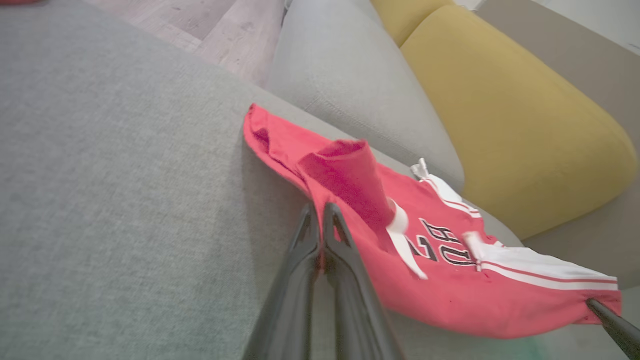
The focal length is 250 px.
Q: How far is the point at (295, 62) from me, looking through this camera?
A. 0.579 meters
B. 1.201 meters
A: A
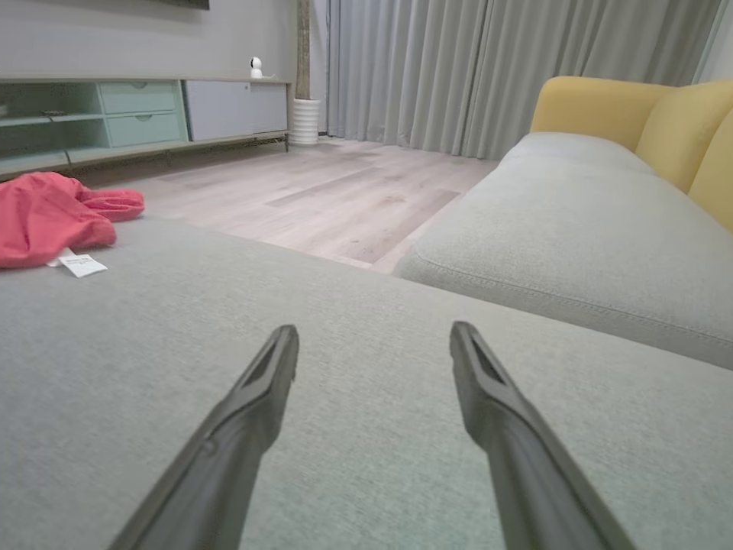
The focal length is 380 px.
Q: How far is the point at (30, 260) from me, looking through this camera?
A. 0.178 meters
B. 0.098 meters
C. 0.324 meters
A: C
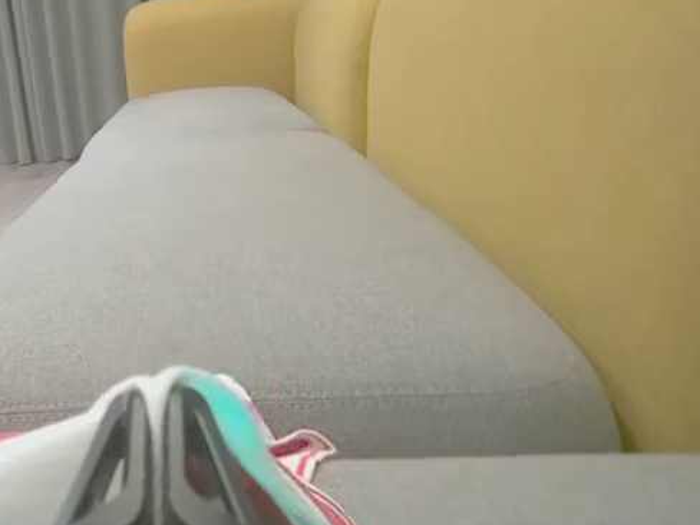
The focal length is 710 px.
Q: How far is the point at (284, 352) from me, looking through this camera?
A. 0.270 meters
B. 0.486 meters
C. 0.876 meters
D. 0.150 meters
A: B
